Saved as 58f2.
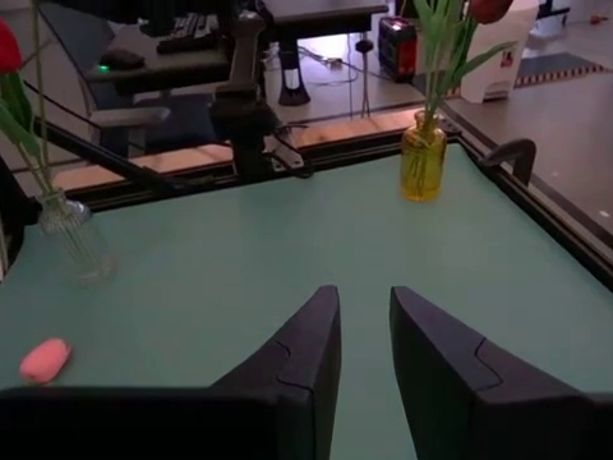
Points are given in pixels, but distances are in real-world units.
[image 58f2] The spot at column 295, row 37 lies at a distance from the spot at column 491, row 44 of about 210.8 cm.
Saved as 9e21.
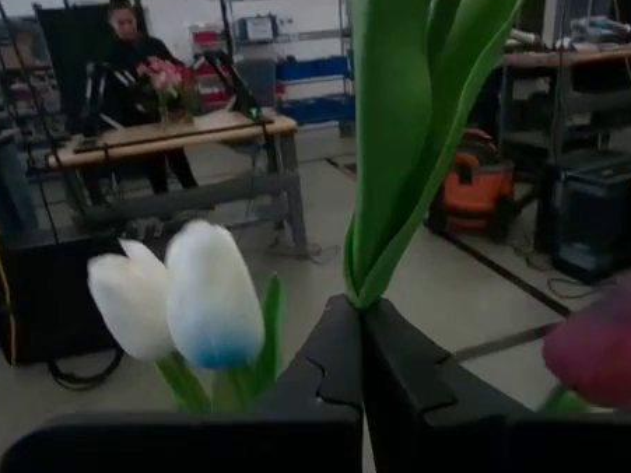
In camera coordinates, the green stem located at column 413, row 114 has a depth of 9.4 cm.
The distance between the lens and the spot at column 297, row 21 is 508.2 cm.
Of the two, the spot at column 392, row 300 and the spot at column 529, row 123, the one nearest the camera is the spot at column 392, row 300.
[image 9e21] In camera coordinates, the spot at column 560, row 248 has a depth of 244.0 cm.
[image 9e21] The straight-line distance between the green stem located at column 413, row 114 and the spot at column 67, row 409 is 211.5 cm.
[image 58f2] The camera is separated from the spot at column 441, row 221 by 57.8 cm.
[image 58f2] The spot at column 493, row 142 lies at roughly 243.0 cm from the camera.
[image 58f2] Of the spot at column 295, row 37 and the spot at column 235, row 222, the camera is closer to the spot at column 235, row 222.
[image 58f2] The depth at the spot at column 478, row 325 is 43.8 cm.
